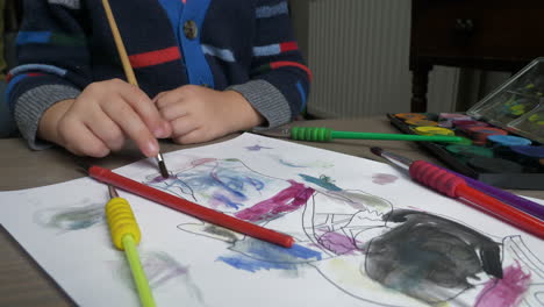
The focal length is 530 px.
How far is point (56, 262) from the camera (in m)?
0.278
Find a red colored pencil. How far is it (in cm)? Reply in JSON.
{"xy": [190, 208], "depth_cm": 32.1}
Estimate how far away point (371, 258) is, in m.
0.281
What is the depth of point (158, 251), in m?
0.287
